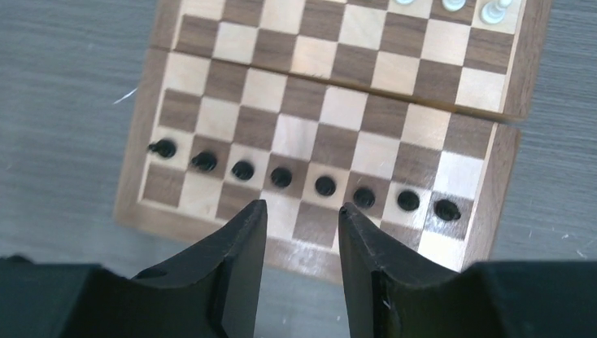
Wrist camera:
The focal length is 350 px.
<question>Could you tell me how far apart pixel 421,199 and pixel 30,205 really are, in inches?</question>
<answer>~13 inches</answer>
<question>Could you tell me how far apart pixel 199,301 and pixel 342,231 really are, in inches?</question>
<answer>~3 inches</answer>
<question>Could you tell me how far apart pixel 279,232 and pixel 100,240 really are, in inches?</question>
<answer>~7 inches</answer>
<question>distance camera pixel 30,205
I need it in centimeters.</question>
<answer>~32 centimeters</answer>
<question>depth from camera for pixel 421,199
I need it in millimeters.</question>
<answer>~253 millimeters</answer>
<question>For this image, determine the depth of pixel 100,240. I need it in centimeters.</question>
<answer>~31 centimeters</answer>
